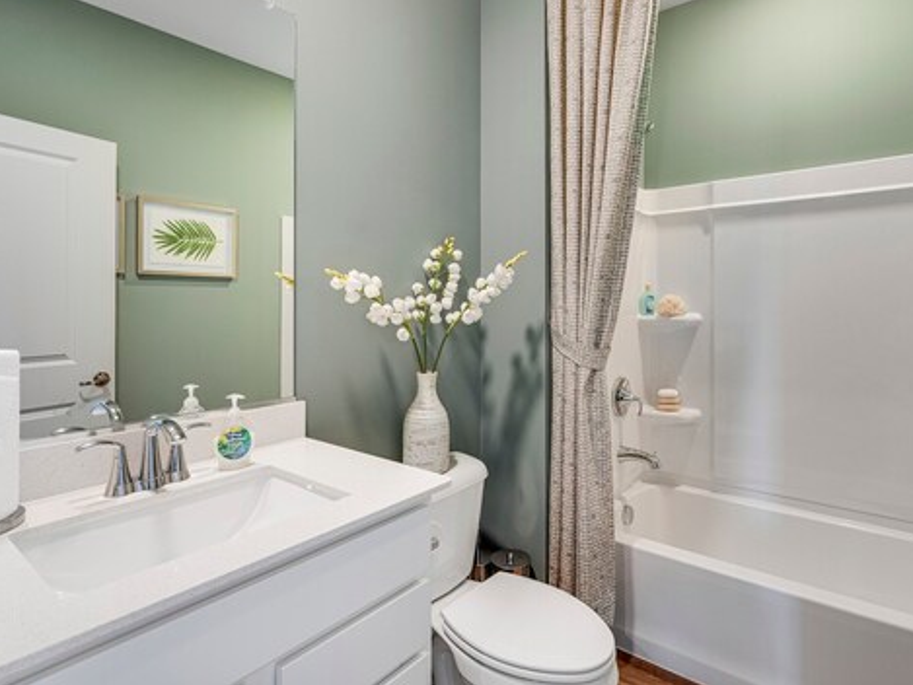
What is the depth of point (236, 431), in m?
1.160
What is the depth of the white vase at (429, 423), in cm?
154.9
